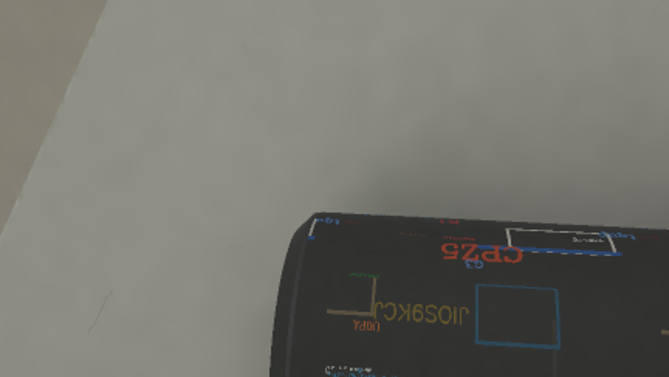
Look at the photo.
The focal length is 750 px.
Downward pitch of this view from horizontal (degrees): 80
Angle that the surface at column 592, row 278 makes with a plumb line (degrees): 41
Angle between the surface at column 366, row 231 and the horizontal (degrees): 71
